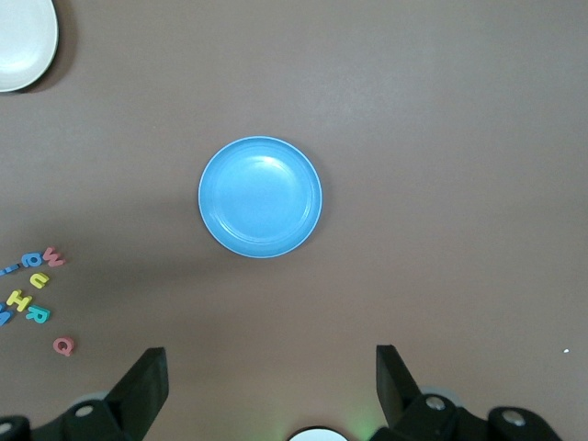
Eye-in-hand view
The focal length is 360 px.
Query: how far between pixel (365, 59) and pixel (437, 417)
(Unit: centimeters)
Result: 54.8 cm
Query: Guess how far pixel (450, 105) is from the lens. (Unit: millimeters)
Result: 564 mm
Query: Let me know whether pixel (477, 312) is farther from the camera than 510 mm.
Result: yes
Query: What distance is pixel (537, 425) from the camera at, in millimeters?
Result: 92 mm
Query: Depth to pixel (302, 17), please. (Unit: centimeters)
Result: 53.3 cm
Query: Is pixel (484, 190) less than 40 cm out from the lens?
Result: no
